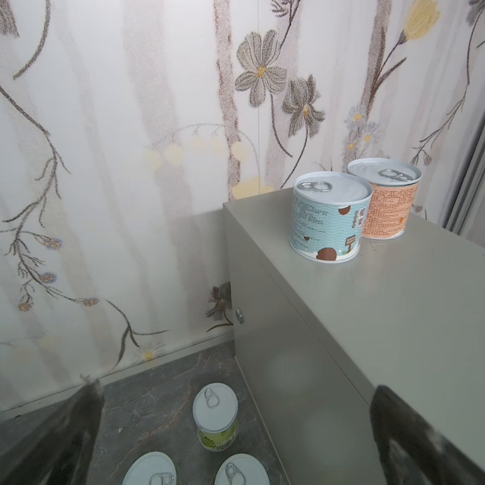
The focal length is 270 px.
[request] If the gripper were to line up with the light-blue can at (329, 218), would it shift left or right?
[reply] Right.
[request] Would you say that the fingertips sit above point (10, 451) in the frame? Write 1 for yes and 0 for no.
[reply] 1.
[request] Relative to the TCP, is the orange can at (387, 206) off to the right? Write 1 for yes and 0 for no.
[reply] 1
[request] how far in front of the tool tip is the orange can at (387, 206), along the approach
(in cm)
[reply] Estimated 20.3 cm.
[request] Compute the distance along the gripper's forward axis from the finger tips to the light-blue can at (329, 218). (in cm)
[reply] Estimated 16.7 cm.
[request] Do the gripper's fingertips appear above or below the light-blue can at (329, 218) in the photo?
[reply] In the photo, the gripper's fingertips are below the light-blue can at (329, 218).
